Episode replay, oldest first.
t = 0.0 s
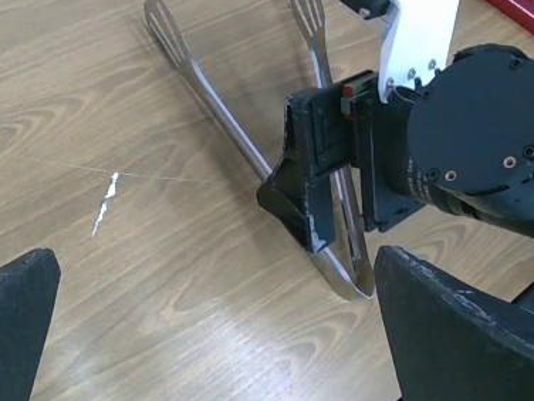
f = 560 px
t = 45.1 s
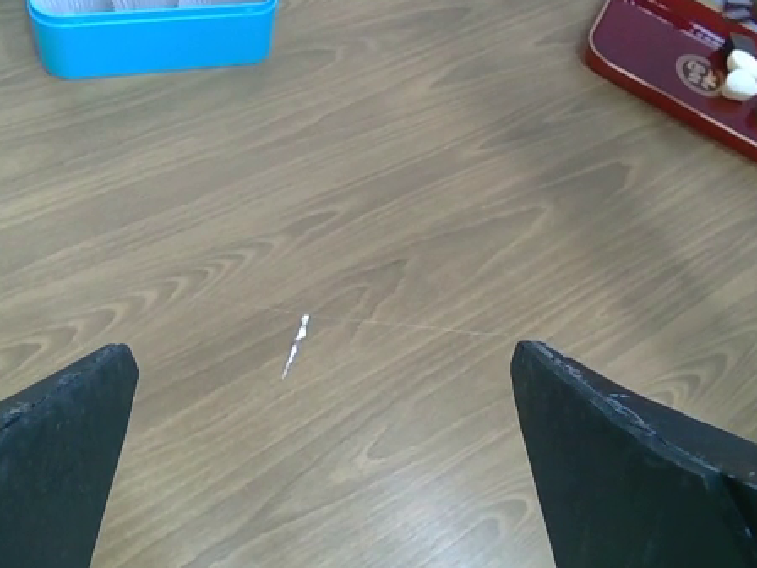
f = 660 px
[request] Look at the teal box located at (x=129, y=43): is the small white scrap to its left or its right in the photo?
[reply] right
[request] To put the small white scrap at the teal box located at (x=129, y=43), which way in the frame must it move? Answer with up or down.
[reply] up
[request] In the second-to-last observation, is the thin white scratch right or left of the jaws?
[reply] left
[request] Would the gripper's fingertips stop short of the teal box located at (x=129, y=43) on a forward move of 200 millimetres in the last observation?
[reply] yep
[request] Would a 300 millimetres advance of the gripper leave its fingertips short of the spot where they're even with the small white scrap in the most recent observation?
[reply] nope
